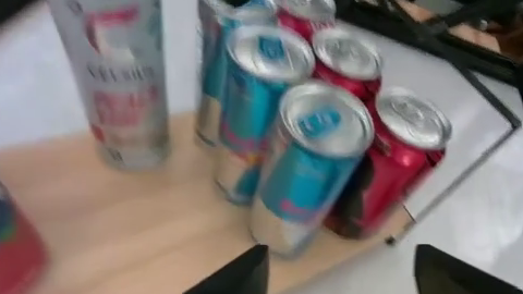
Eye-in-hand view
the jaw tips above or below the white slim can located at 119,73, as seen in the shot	Below.
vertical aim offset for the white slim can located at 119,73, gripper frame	53 millimetres up.
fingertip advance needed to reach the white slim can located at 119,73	124 millimetres.
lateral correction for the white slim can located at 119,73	122 millimetres left.
